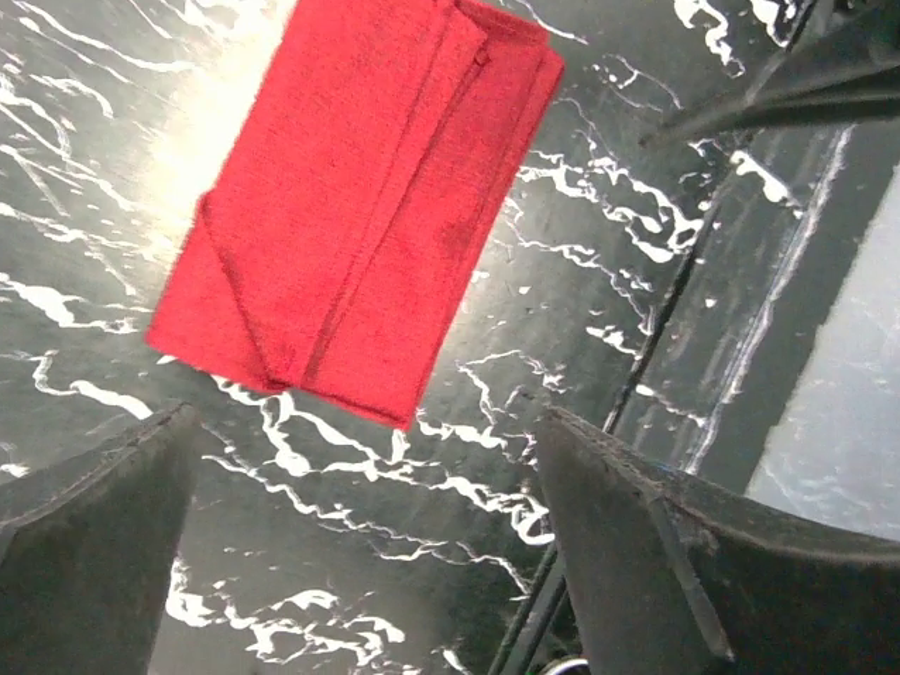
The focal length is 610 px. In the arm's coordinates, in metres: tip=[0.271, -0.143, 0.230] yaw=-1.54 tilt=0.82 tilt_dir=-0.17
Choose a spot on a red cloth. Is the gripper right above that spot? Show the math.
Red cloth: at (347, 212)
Spot straight below the gripper: (295, 344)
Error right in the picture ≈ 0.030 m
Error up in the picture ≈ 0.075 m
Picture right, in the arm's axes = (cos(yaw), sin(yaw)) = (cos(-1.54), sin(-1.54)) = (0.031, -1.000)
Picture up, in the arm's axes = (-sin(yaw), cos(yaw)) = (1.000, 0.031)
Move = error right * picture right + error up * picture up = 0.030 * (0.031, -1.000) + 0.075 * (1.000, 0.031) = (0.076, -0.028) m
Target = tip + move = (0.271, -0.143) + (0.076, -0.028) = (0.347, -0.171) m
Length of the move = sqrt(0.076^2 + (-0.028)^2) = 0.081 m
Lined up (within 0.02 m)? 0.081 >= 0.02, so no
